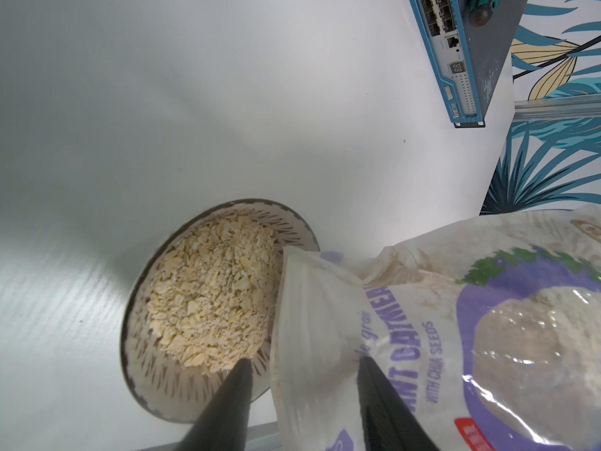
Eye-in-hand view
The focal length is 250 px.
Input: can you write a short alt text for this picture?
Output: a gripper's fingers by a plastic bag with purple print, next to a bowl of pale flakes on a white table.
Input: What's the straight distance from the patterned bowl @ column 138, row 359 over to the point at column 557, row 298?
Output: 18.0cm.
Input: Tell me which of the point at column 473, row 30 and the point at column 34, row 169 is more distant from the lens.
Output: The point at column 473, row 30.
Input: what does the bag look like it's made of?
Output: thin, partly clear plastic
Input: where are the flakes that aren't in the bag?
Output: the loose flakes are in the bowl on the white surface.
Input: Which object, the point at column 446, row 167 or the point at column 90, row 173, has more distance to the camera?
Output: The point at column 446, row 167.
